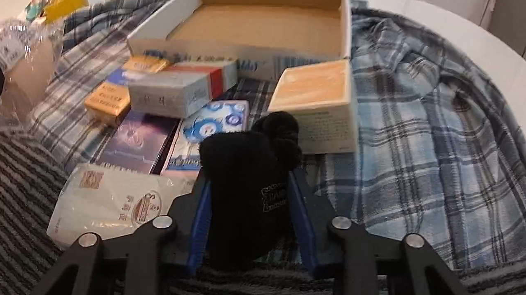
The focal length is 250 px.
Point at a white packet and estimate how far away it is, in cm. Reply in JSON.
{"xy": [105, 201], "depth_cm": 11.1}
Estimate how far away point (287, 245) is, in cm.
12.5
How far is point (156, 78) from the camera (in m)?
0.184
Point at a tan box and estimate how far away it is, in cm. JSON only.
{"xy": [318, 94], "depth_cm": 14.8}
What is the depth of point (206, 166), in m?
0.111
